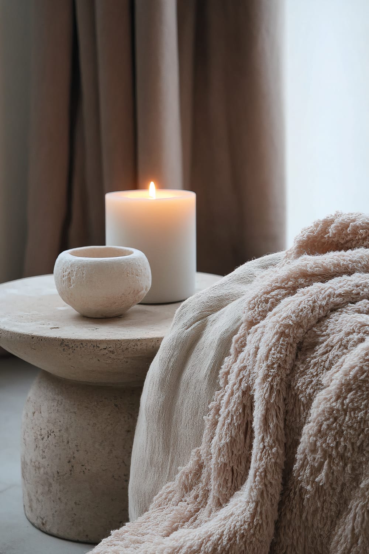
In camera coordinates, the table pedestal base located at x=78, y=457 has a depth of 104.9 cm.
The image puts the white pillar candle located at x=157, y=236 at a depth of 109.7 cm.
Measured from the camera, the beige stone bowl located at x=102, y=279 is 99.3 cm away.
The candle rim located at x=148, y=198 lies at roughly 109.7 cm from the camera.
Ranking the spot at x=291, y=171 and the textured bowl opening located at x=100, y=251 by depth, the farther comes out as the spot at x=291, y=171.
